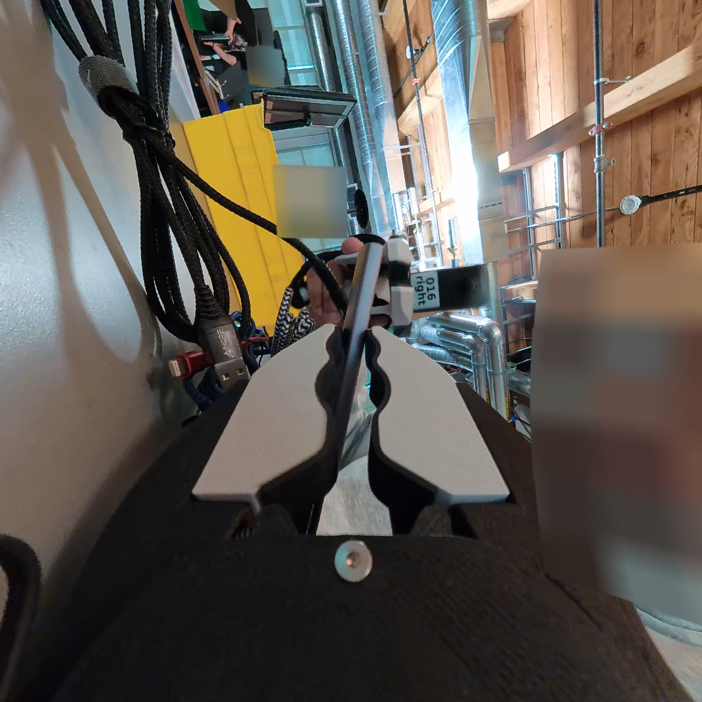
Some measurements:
**Question:** In this picture, how far from the camera is the spot at pixel (50, 145) (cm)? Answer in a sentence.
**Answer:** The depth of the spot at pixel (50, 145) is 10 centimeters.

**Question:** Let me know the depth of the spot at pixel (243, 373). I need it in cm. Answer in a sentence.
**Answer:** From the look of it, the spot at pixel (243, 373) is 13 centimeters from the camera.

**Question:** Depth check: which is nearer the camera, the yellow bin @ (236, 186) or the table @ (47, 298)? Answer in a sentence.
**Answer:** Of the yellow bin @ (236, 186) and the table @ (47, 298), nearest the camera position is the table.

**Question:** What's the camera's distance to the spot at pixel (294, 301) (cm)? Answer in a sentence.
**Answer:** The spot at pixel (294, 301) lies at roughly 30 centimeters from the camera.

